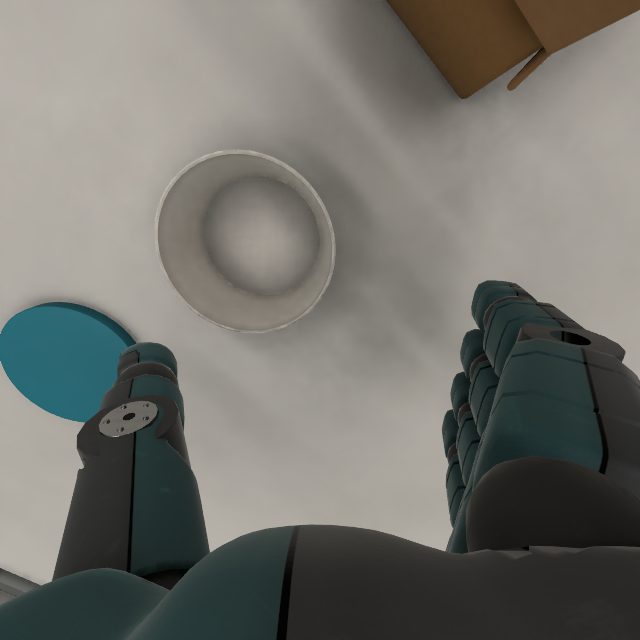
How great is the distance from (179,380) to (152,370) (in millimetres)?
122

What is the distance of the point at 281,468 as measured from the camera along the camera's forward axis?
294 millimetres

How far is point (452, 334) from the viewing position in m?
0.24

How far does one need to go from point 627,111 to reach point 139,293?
34.6 centimetres

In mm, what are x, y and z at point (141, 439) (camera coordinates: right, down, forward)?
(-59, 39, 96)

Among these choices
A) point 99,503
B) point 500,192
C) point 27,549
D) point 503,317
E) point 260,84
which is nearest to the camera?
point 99,503

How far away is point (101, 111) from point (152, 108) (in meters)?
0.03

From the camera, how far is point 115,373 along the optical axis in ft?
0.78

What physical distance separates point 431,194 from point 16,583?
2.053 ft

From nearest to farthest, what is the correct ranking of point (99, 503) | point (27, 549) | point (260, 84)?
point (99, 503)
point (260, 84)
point (27, 549)

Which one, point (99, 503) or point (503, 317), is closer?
point (99, 503)

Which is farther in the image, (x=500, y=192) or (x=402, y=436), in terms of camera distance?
(x=402, y=436)

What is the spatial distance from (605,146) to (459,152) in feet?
0.30

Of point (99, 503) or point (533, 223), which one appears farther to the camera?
point (533, 223)

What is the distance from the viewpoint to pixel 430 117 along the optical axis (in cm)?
18.0

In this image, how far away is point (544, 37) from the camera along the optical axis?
0.310 feet

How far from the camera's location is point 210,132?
0.598 feet

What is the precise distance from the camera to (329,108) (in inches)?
7.00

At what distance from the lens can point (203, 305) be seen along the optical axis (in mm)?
180

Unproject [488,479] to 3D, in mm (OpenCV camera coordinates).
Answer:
(28, 27, 49)

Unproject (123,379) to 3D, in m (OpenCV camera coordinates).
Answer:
(-0.092, 0.028, 0.136)

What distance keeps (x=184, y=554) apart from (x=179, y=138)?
212 mm

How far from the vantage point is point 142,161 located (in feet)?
0.62
